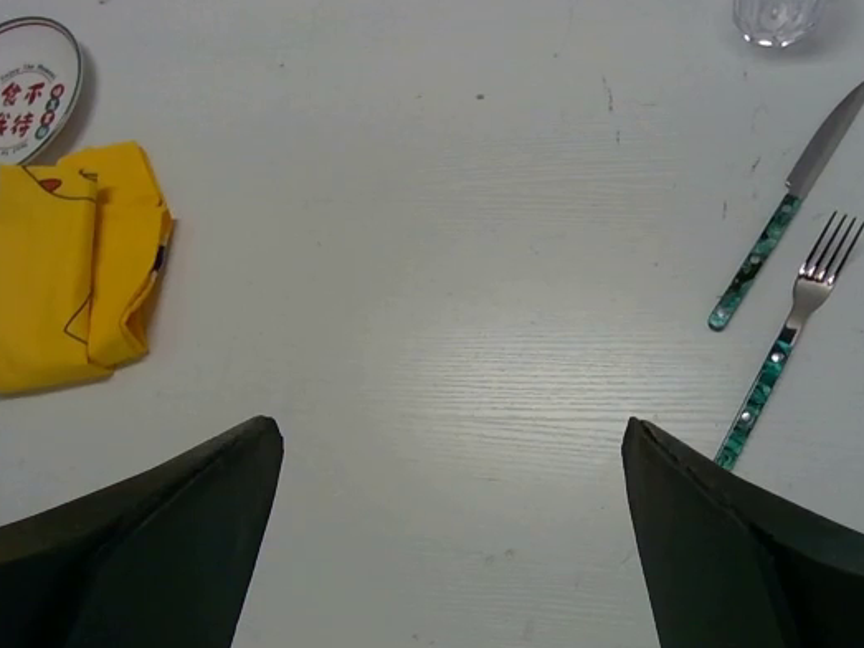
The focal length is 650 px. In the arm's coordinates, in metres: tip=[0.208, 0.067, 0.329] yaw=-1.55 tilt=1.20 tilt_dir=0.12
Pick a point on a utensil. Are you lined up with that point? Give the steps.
Utensil: at (820, 271)
Spot straight below the gripper: (579, 519)
Gap right in the image ≈ 0.174 m
Gap up in the image ≈ 0.167 m
Image right, in the arm's axes = (cos(yaw), sin(yaw)) = (cos(-1.55), sin(-1.55)) = (0.021, -1.000)
Image up, in the arm's axes = (-sin(yaw), cos(yaw)) = (1.000, 0.021)
Move = gap right * image right + gap up * image up = 0.174 * (0.021, -1.000) + 0.167 * (1.000, 0.021) = (0.171, -0.170) m
Goal = tip + move = (0.208, 0.067) + (0.171, -0.170) = (0.379, -0.103) m
Length of the move = sqrt(0.171^2 + (-0.170)^2) = 0.241 m
Lined up (within 0.02 m)? 0.241 >= 0.02, so no
